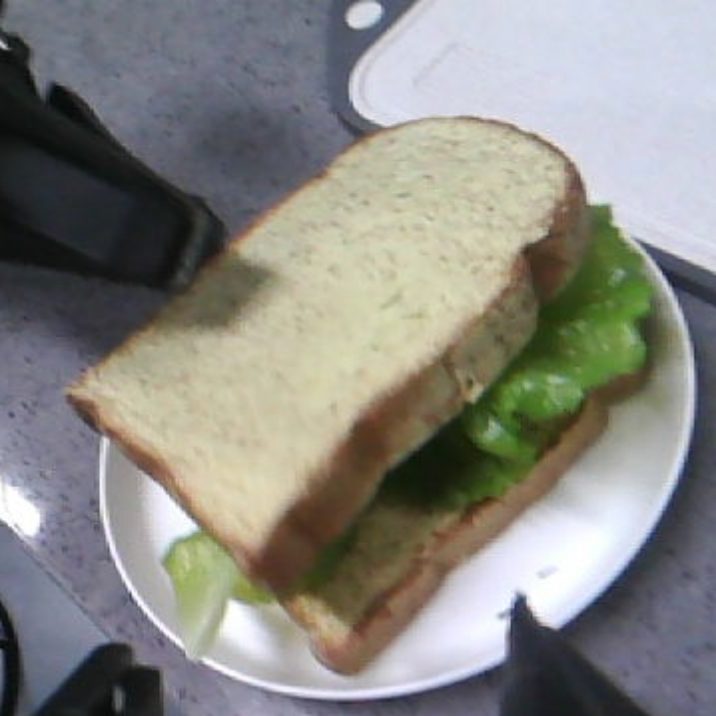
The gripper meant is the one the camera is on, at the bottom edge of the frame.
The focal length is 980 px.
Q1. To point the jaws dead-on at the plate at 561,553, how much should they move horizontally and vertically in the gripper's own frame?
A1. 6.7 cm to the right, 5.4 cm down

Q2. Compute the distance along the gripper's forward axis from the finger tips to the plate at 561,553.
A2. 14.6 cm

